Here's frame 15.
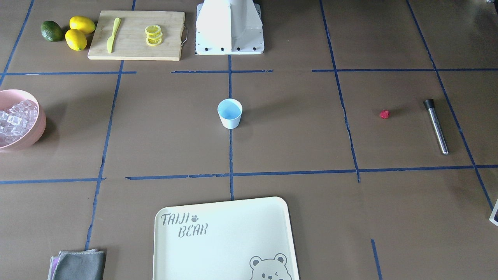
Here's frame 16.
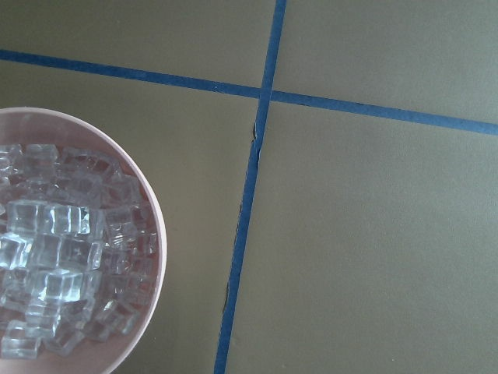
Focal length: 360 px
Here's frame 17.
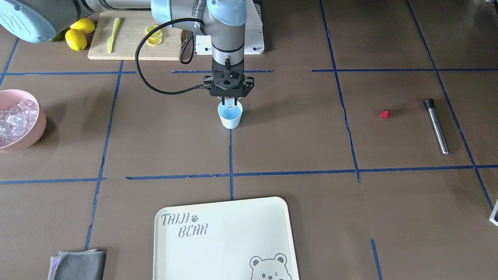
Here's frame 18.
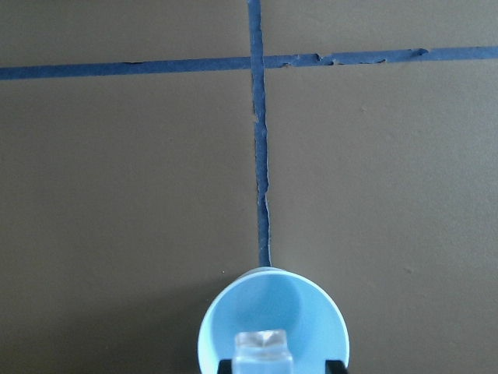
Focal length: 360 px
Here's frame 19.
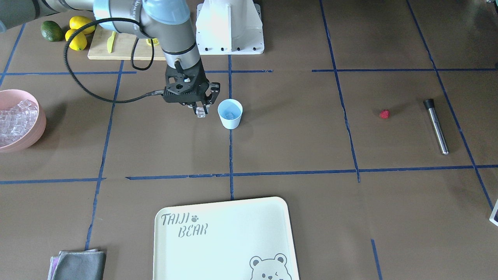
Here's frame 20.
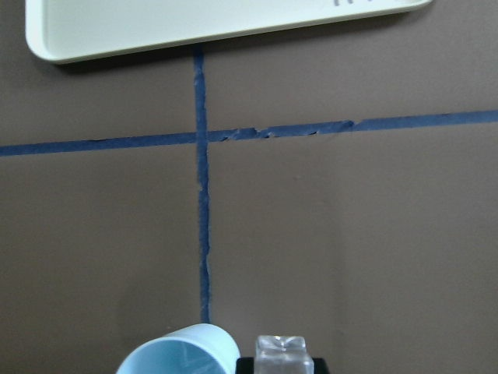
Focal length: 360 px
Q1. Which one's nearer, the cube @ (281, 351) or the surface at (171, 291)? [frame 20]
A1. the cube @ (281, 351)

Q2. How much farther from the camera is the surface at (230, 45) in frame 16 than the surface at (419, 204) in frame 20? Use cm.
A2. 5.8 centimeters

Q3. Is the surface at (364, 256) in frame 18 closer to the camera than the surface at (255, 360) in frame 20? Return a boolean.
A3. false

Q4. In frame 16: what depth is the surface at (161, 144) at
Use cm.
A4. approx. 34.0 centimeters

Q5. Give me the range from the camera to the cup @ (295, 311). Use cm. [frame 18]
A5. approx. 25.2 centimeters

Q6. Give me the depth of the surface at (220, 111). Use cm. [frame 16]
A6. approx. 34.1 centimeters

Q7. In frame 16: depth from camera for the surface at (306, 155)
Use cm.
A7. approx. 33.6 centimeters

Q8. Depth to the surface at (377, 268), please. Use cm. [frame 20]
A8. approx. 28.5 centimeters

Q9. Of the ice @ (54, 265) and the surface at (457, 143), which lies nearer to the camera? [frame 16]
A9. the ice @ (54, 265)

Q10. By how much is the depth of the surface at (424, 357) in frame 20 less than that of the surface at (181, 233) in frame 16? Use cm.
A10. 6.1 centimeters

